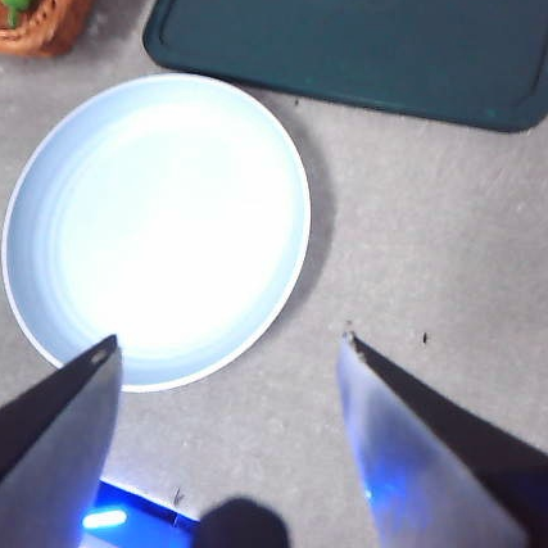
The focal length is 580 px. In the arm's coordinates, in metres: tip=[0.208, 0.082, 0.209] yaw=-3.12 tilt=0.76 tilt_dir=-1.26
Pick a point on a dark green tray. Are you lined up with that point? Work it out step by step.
Dark green tray: at (375, 16)
Where the gripper would land if it went straight down: (321, 407)
Offset right in the image ≈ 0.045 m
Offset up in the image ≈ 0.237 m
Image right, in the arm's axes = (cos(yaw), sin(yaw)) = (cos(-3.12), sin(-3.12)) = (-1.000, -0.022)
Image up, in the arm's axes = (-sin(yaw), cos(yaw)) = (0.022, -1.000)
Move = offset right · image right + offset up · image up = 0.045 · (-1.000, -0.022) + 0.237 · (0.022, -1.000) = (-0.040, -0.238) m
Goal = tip + move = (0.208, 0.082) + (-0.040, -0.238) = (0.168, -0.156) m
Length of the move = √((-0.040)² + (-0.238)²) = 0.241 m
Lined up (within 0.02 m)? 0.241 ≥ 0.02, so no
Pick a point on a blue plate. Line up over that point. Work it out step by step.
Blue plate: at (158, 227)
Where the gripper would land if it went straight down: (321, 407)
Offset right in the image ≈ -0.100 m
Offset up in the image ≈ 0.111 m
Image right, in the arm's axes = (cos(yaw), sin(yaw)) = (cos(-3.12), sin(-3.12)) = (-1.000, -0.022)
Image up, in the arm's axes = (-sin(yaw), cos(yaw)) = (0.022, -1.000)
Move = offset right · image right + offset up · image up = -0.100 · (-1.000, -0.022) + 0.111 · (0.022, -1.000) = (0.102, -0.109) m
Goal = tip + move = (0.208, 0.082) + (0.102, -0.109) = (0.310, -0.027) m
Length of the move = √(0.102² + (-0.109)²) = 0.149 m
Lined up already (within 0.02 m)? 0.149 ≥ 0.02, so no
